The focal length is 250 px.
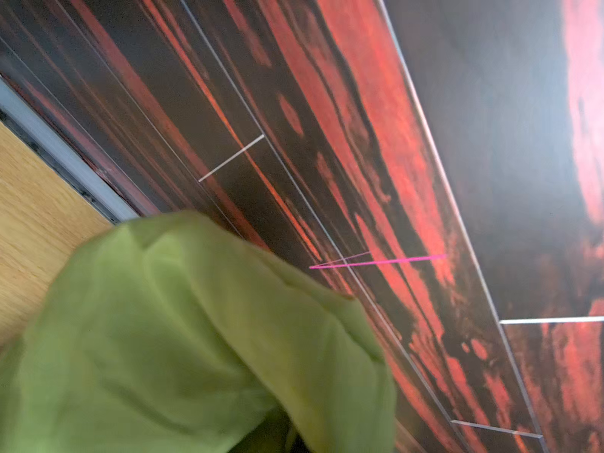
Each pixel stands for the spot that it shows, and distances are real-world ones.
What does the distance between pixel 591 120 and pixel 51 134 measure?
497mm

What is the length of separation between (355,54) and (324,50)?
0.02 m

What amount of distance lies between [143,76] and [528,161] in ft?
0.96

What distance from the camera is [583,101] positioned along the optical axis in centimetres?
10.9

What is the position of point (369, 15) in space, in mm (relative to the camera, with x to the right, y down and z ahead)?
(37, -106, 135)

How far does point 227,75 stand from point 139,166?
0.18m

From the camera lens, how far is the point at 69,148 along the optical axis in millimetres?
352

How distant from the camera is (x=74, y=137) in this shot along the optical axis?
0.34 m

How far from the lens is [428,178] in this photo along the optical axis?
16.6 centimetres

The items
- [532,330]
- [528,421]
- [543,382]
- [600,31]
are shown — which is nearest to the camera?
[600,31]

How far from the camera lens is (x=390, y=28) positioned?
0.13 m

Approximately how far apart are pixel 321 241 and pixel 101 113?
0.837ft

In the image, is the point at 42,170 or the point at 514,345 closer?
the point at 514,345

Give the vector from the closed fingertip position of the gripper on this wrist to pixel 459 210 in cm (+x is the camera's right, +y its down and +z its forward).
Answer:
(10.0, -6.4, 7.6)

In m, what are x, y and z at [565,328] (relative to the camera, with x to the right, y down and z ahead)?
(0.218, 0.079, 0.181)

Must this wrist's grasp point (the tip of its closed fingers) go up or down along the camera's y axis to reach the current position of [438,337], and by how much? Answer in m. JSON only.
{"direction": "down", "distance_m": 0.060}

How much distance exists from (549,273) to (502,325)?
7.0cm

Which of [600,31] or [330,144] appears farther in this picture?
[330,144]

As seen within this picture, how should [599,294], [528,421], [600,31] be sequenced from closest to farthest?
[600,31] < [599,294] < [528,421]

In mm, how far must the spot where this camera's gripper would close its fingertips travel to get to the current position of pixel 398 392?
370

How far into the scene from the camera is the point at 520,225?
0.506 feet

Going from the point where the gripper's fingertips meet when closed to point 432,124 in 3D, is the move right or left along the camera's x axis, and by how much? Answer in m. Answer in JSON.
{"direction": "right", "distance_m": 0.069}

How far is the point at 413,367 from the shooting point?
312mm

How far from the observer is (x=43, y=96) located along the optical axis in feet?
1.05

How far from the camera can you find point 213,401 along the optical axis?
0.12 metres

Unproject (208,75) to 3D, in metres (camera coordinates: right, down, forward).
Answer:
(-0.067, -0.105, 0.203)

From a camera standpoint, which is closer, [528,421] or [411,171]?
[411,171]
